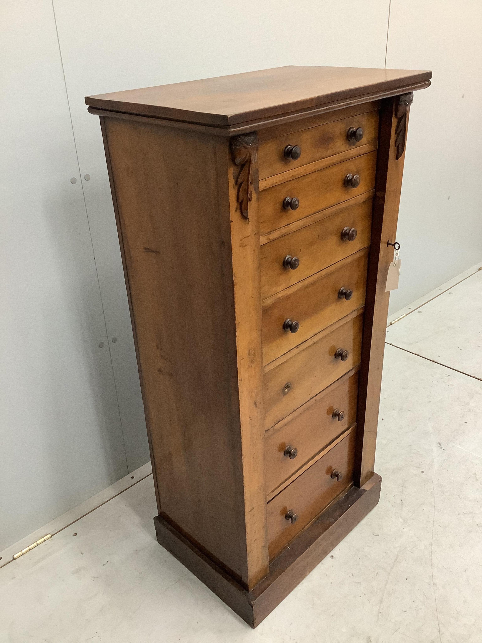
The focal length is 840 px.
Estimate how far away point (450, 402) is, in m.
2.83
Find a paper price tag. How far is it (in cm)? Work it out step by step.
Position in the image: (393, 273)
Edge pixels: (387, 292), (398, 251)
Size in pixels = √((398 - 387)² + (292 - 251)²) = 42 px
Actual size ≈ 10.4 cm
Depth = focal length · actual size / size in pixels = 840 · 10.4 / 42 = 208.0 cm
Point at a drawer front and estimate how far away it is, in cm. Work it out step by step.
Position in the image: (310, 494)
Edge pixels: (269, 547), (355, 431)
Size in pixels = √((355 - 269)² + (547 - 431)²) = 144 px
Actual size ≈ 37.1 cm
Depth = focal length · actual size / size in pixels = 840 · 37.1 / 144 = 216.4 cm
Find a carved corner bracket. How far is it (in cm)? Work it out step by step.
Position in the image: (245, 166)
Edge pixels: (244, 134), (245, 218)
Size in pixels = √((245 - 244)² + (218 - 134)²) = 84 px
Actual size ≈ 15.7 cm
Depth = focal length · actual size / size in pixels = 840 · 15.7 / 84 = 157.0 cm
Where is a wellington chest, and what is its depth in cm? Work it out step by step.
Position in the image: (259, 306)
Edge pixels: (255, 622), (263, 71)
Size in pixels = √((263 - 255)² + (622 - 71)²) = 551 px
Actual size ≈ 122.3 cm
Depth = focal length · actual size / size in pixels = 840 · 122.3 / 551 = 186.4 cm
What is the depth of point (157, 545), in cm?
228.2
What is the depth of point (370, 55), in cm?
277.2
